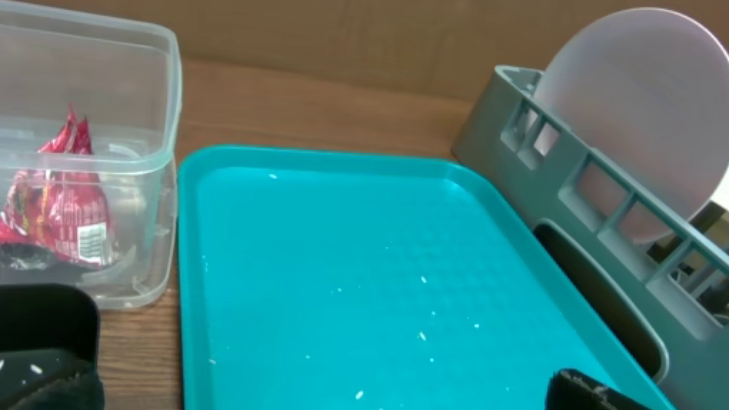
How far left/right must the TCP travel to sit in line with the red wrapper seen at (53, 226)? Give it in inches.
5.5 in left.
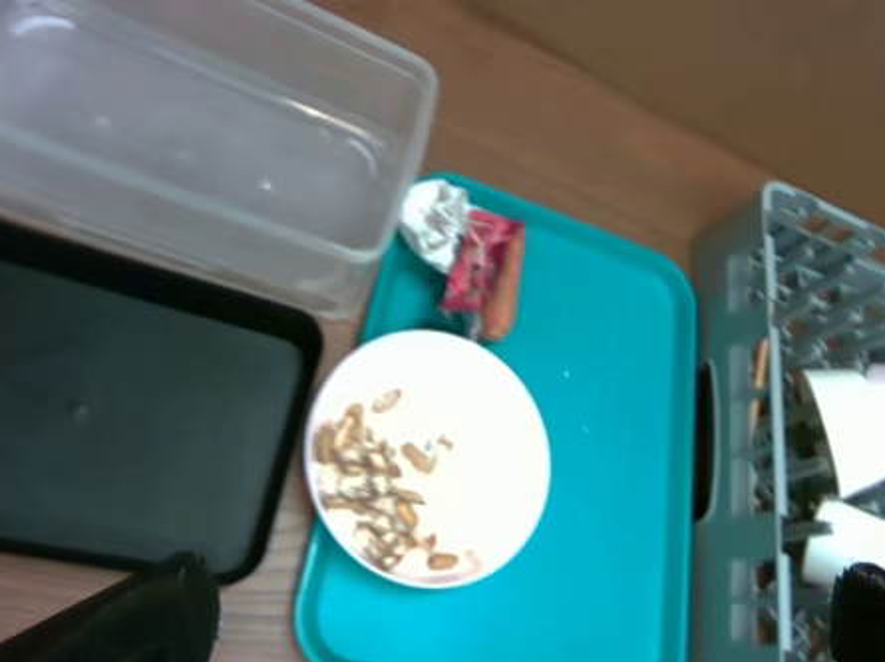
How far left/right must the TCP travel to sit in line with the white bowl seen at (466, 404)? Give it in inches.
1.9 in left.
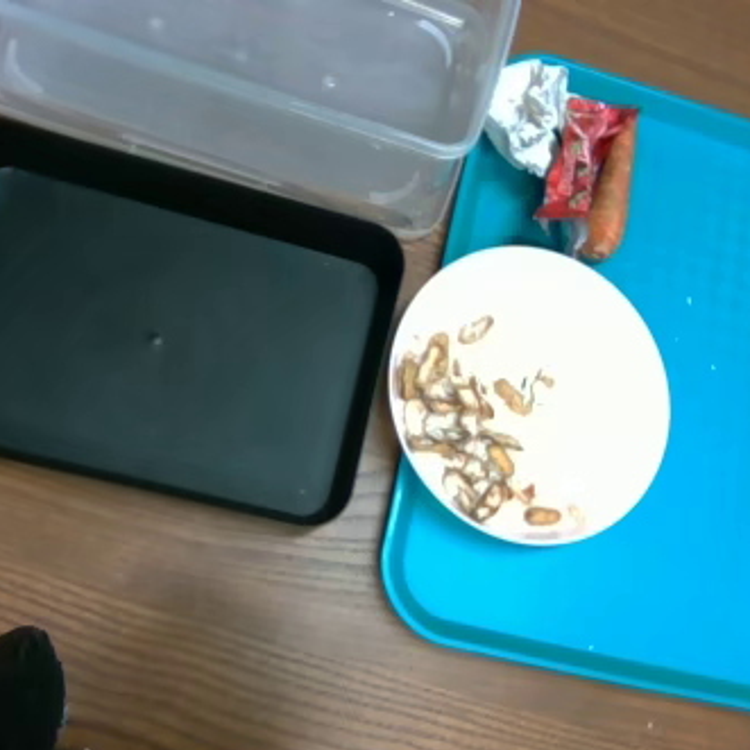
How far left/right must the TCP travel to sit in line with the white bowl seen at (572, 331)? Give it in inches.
4.0 in right.
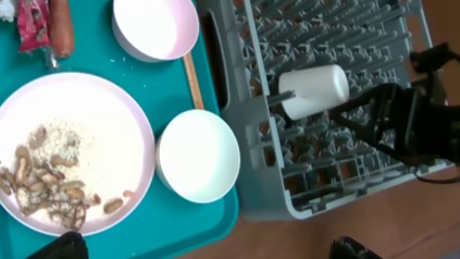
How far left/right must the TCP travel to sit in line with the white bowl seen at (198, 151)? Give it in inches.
0.6 in left.
